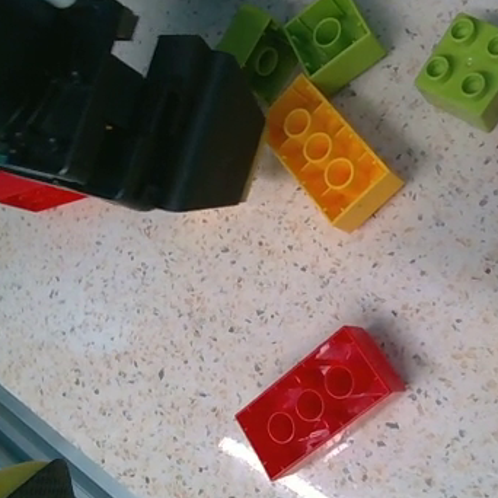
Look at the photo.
Gust hitting the small green brick located at (473, 74) on its centre-facing side: would it move right or left in the photo?
Answer:
Right.
Which direction, left or right as seen in the image, should the small green brick located at (473, 74) be nudged to get it closer to the orange-yellow brick located at (318, 147)?
Answer:
Left.
